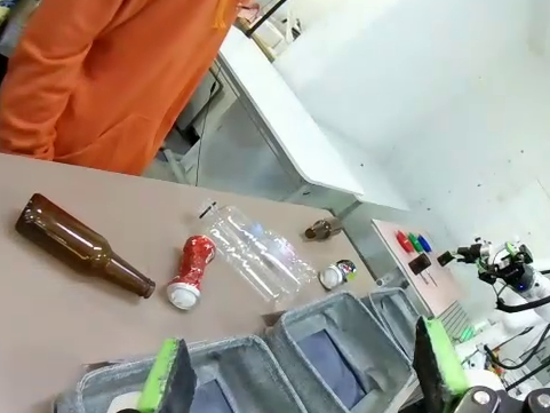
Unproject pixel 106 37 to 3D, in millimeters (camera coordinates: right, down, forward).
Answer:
(-254, -258, 558)

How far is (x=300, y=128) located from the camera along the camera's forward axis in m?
1.757

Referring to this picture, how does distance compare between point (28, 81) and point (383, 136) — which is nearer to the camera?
point (28, 81)

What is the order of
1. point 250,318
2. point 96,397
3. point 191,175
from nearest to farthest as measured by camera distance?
point 96,397, point 250,318, point 191,175

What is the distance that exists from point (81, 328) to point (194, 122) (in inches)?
93.72

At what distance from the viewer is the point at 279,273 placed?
82.6 cm

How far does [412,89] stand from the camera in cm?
294.3

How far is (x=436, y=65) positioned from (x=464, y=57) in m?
0.339

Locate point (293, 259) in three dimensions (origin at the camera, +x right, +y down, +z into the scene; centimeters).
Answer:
(4.1, 11.7, 91.8)

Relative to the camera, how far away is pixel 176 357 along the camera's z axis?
0.124 metres

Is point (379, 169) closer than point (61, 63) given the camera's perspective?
No

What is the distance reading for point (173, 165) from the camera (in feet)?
8.246

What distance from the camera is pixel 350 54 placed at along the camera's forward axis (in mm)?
2221

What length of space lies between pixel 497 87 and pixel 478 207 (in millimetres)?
1092

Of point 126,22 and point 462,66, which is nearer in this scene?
point 126,22

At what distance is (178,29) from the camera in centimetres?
59.8

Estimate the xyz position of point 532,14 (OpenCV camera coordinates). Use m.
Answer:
(2.098, -1.622, 2.699)

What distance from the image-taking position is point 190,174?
8.153 ft

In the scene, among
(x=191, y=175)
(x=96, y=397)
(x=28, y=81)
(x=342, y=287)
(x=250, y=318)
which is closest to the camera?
(x=96, y=397)

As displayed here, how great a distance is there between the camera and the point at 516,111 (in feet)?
10.216

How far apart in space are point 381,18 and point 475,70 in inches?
62.98

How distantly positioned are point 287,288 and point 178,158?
75.23 inches

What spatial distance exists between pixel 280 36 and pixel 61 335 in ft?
7.892
